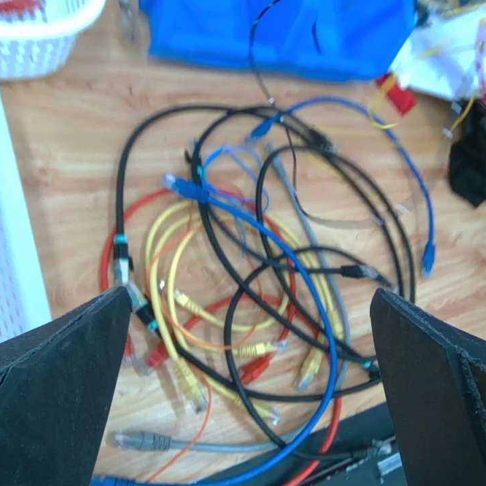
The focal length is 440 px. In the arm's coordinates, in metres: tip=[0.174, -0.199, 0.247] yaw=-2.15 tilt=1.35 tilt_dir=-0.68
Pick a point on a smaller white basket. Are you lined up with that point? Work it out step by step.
Smaller white basket: pixel (25, 38)
Spot straight below the gripper: (122, 390)
Error right in the image ≈ -0.121 m
Error up in the image ≈ 0.234 m
Image right, in the arm's axes = (cos(yaw), sin(yaw)) = (cos(-2.15), sin(-2.15)) = (-0.547, -0.837)
Image up, in the arm's axes = (-sin(yaw), cos(yaw)) = (0.837, -0.547)
Move = error right × image right + error up × image up = -0.121 × (-0.547, -0.837) + 0.234 × (0.837, -0.547) = (0.262, -0.027) m
New position = tip + move = (0.174, -0.199) + (0.262, -0.027) = (0.436, -0.226) m
Length of the move = √(0.262² + (-0.027)²) = 0.263 m
Lined up (within 0.02 m)? 0.263 ≥ 0.02, so no
